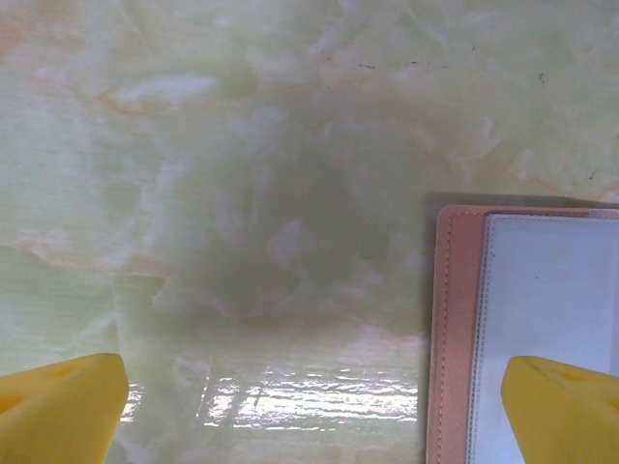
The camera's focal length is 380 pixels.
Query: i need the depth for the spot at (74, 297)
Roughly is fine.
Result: The spot at (74, 297) sits about 12 centimetres away.
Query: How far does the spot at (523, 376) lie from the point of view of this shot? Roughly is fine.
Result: Depth: 8 centimetres.
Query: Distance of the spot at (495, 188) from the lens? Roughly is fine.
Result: 14 centimetres or so.
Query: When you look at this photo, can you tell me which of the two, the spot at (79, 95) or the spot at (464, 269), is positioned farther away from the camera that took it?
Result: The spot at (464, 269) is deeper.
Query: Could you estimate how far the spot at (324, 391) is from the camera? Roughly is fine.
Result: About 13 centimetres from the camera.
